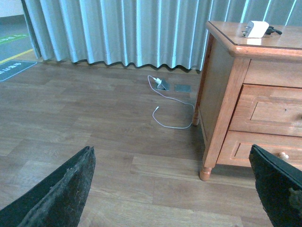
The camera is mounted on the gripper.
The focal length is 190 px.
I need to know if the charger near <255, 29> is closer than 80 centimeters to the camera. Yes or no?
yes
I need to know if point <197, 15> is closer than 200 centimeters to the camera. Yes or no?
yes
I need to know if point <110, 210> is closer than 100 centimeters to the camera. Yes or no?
yes
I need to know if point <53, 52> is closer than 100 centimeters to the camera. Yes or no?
no
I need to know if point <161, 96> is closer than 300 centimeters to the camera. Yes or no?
yes
